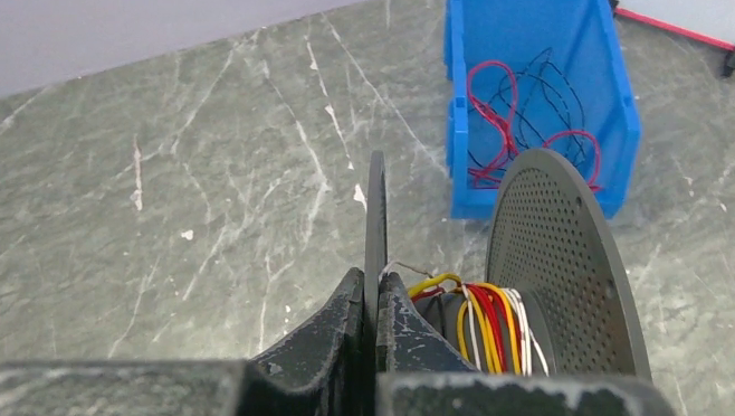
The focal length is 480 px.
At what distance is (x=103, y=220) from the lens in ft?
1.700

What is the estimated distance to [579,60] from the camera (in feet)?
1.652

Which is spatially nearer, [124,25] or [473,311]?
[473,311]

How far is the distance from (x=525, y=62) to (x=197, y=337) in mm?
458

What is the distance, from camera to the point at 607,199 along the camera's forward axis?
1.362 ft

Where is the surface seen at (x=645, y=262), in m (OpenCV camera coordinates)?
(0.264, 0.051, 0.439)

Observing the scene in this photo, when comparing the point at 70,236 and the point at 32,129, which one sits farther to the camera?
the point at 32,129

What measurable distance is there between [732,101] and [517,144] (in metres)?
0.256

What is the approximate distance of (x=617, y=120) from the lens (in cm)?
40.5

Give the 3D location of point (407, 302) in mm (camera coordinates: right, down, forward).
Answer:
(9, 22, 111)

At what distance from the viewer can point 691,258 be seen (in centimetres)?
43.6

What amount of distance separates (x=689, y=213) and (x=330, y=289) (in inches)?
14.32

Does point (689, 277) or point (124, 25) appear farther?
point (124, 25)

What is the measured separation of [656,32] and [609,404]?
68.4 cm

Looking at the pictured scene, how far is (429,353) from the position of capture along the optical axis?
0.269ft

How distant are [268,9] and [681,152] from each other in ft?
1.694

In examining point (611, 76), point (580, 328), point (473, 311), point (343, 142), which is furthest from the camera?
point (343, 142)

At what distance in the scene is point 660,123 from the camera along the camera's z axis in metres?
0.513

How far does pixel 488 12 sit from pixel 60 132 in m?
0.506

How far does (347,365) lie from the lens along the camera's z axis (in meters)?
0.085

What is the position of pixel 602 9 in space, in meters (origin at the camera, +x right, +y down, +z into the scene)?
(0.226, -0.190, 0.452)

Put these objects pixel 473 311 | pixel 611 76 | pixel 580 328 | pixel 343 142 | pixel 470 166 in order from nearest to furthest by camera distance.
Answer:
1. pixel 580 328
2. pixel 473 311
3. pixel 611 76
4. pixel 470 166
5. pixel 343 142

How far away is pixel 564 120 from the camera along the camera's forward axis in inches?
20.51
